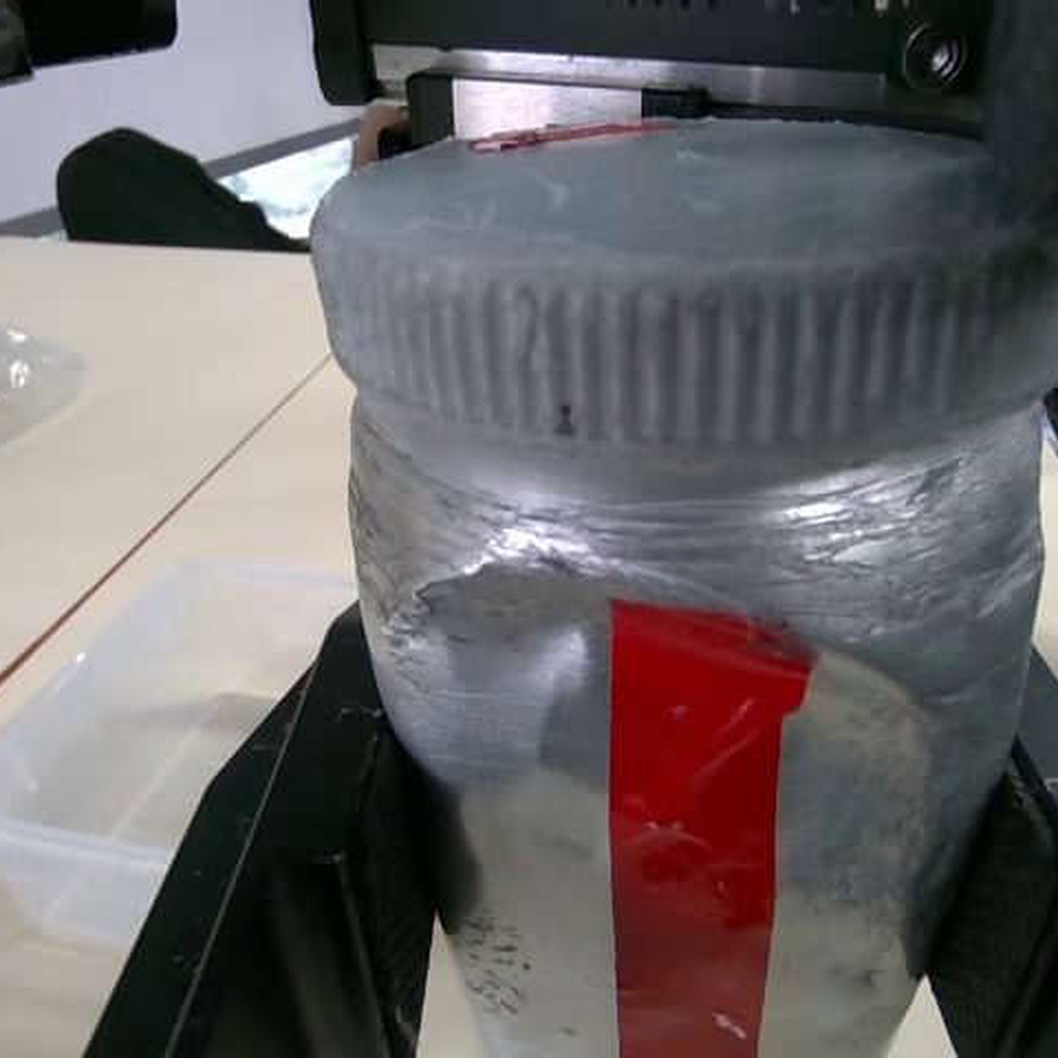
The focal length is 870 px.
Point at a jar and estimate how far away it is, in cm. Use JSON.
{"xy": [671, 710], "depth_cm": 5.6}
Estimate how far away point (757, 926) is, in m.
0.063
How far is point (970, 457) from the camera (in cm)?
5.5
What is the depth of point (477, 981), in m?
0.078
